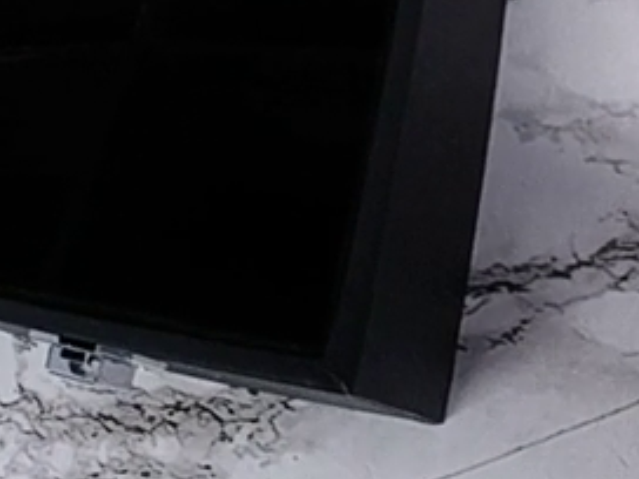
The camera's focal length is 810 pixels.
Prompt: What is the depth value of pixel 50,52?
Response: roughly 9.3 in

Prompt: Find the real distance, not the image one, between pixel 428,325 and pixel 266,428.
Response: roughly 2.6 in

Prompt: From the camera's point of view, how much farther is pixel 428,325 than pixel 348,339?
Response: roughly 1.6 in

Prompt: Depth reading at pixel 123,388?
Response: roughly 9.9 in

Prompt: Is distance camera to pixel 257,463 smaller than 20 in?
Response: yes

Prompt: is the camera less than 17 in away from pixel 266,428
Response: yes

